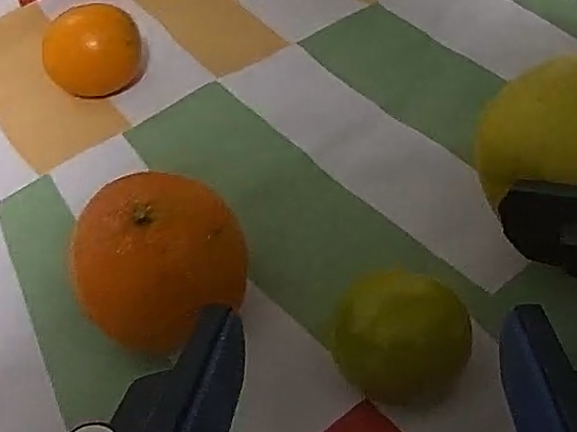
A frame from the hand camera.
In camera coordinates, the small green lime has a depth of 12.5 cm.
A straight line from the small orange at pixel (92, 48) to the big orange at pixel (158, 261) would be 9.9 cm long.
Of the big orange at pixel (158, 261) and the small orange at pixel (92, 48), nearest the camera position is the big orange.
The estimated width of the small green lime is 3.0 cm.
